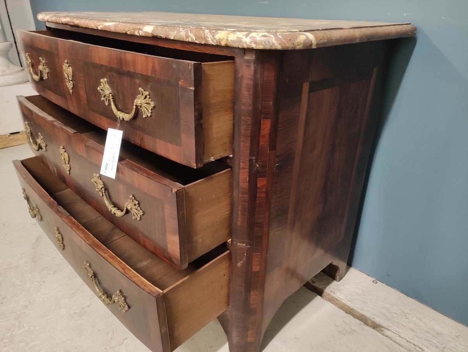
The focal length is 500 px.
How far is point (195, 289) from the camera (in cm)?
130.3
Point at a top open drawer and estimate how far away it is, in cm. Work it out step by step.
Pixel: (139, 90)
Edge pixels: (23, 51), (231, 124)
Apparent size = sqrt((231 - 23)^2 + (124 - 51)^2) = 220 px
True size ≈ 54.7 cm
Distance = focal length * true size / apparent size = 500 * 54.7 / 220 = 124.3 cm
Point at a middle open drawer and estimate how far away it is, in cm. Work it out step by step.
Pixel: (137, 185)
Edge pixels: (19, 106), (229, 237)
Apparent size = sqrt((229 - 19)^2 + (237 - 106)^2) = 248 px
True size ≈ 66.4 cm
Distance = focal length * true size / apparent size = 500 * 66.4 / 248 = 133.9 cm
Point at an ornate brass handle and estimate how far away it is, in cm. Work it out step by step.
Pixel: (137, 102)
Edge pixels: (97, 89), (152, 109)
Apparent size = sqrt((152 - 97)^2 + (109 - 89)^2) = 59 px
True size ≈ 14.5 cm
Distance = focal length * true size / apparent size = 500 * 14.5 / 59 = 122.9 cm
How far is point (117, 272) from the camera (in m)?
1.301
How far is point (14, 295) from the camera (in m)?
1.833
